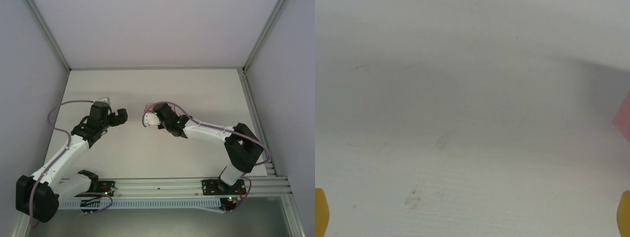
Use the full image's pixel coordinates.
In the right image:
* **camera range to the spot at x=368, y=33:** 26.5 cm
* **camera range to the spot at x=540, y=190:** 27.1 cm
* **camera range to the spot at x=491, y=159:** 26.6 cm
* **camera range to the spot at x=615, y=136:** 31.3 cm
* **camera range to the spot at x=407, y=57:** 27.0 cm
